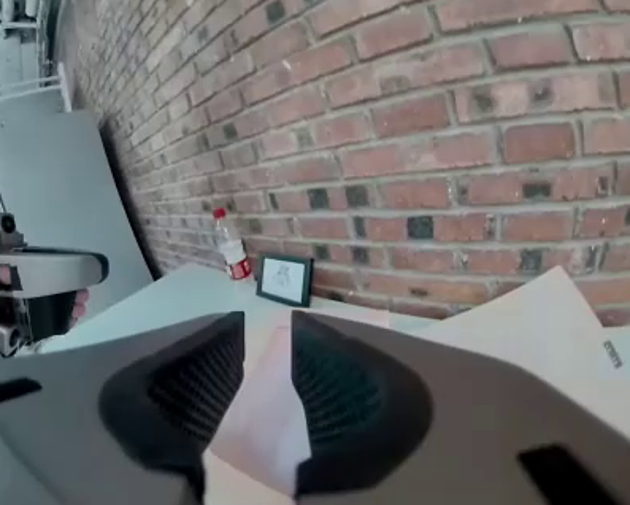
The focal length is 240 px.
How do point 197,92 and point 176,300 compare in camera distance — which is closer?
point 197,92

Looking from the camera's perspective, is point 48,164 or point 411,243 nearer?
point 411,243

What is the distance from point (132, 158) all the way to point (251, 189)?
70.3 cm

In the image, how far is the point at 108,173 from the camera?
0.779m

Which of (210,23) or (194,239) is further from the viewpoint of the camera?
(194,239)

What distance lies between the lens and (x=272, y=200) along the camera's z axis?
51.2 centimetres

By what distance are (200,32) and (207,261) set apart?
70.4cm

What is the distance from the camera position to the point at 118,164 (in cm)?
88.2

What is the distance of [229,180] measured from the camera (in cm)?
54.4

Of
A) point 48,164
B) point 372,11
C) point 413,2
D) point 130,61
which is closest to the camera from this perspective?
point 413,2

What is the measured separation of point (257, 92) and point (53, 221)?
0.999 m

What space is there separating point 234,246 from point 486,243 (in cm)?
53.3

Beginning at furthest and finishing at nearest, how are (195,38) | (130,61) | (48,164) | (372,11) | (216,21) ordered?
1. (48,164)
2. (130,61)
3. (195,38)
4. (216,21)
5. (372,11)

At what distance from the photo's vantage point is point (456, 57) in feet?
0.769

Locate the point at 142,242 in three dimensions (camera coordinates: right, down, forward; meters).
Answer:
(-0.960, -0.019, 1.134)

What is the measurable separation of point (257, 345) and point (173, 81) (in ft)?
2.261

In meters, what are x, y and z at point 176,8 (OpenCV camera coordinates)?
(-0.316, -0.582, 0.324)

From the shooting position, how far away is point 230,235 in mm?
589

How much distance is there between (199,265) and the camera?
2.672 ft

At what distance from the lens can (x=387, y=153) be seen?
350 millimetres

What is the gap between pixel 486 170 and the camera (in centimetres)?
29.9

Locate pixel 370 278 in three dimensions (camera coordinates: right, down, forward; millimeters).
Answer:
(111, 53, 492)

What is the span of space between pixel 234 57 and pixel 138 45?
460 millimetres
